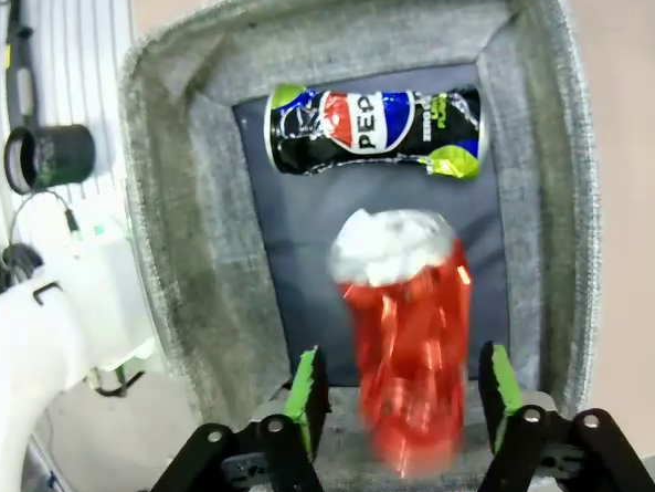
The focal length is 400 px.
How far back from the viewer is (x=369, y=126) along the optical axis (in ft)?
0.618

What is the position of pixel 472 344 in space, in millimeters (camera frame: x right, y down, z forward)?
(91, 61, 237)

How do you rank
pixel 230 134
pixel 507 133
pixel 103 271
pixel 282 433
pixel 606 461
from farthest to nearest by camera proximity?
1. pixel 103 271
2. pixel 230 134
3. pixel 507 133
4. pixel 282 433
5. pixel 606 461

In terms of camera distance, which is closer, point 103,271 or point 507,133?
point 507,133

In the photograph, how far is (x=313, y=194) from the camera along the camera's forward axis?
0.247 metres

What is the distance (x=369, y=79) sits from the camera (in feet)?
0.736

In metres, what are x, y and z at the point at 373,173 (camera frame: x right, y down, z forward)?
(0.027, -0.043, 0.234)

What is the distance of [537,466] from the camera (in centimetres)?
6.9

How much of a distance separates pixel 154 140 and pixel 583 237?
0.221 metres

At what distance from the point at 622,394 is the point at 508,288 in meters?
0.147

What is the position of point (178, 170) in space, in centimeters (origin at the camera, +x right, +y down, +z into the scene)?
(-9.2, -4.7, 23.4)

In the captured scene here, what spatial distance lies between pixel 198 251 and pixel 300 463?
0.619ft

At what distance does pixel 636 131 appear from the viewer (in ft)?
0.641

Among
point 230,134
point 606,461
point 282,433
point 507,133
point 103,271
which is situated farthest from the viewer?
point 103,271

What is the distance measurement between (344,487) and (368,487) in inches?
0.62

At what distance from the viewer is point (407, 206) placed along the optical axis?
23.2 centimetres

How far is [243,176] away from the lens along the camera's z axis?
257mm

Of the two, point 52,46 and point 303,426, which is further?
point 52,46

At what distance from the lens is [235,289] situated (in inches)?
10.41

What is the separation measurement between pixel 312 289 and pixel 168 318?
93mm

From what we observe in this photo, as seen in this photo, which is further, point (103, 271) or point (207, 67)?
point (103, 271)

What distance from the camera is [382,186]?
0.770ft

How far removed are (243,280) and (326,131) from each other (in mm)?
122
